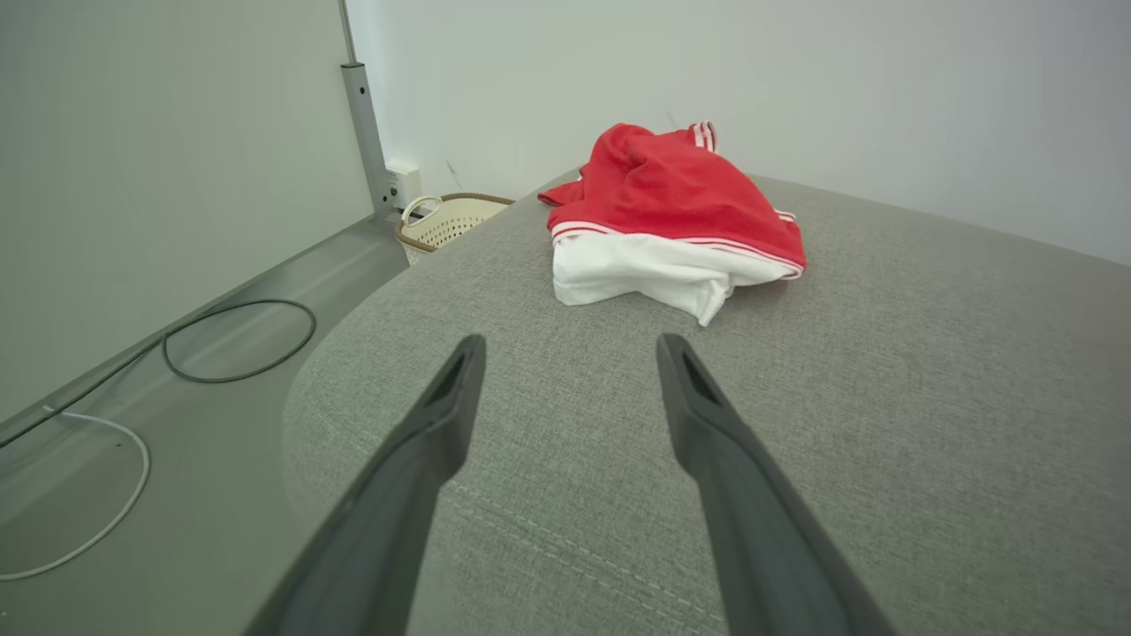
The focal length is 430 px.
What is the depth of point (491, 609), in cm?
18.5
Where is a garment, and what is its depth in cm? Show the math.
Location: (667, 199)
Endpoints: (552, 242), (772, 207)
Size in the image = sqrt((772 - 552)^2 + (242 - 207)^2) = 223 px
Physical size ≈ 14.7 cm
Depth = focal length * physical size / size in the image = 430 * 14.7 / 223 = 28.3 cm
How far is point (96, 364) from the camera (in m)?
0.59
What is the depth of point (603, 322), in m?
0.26
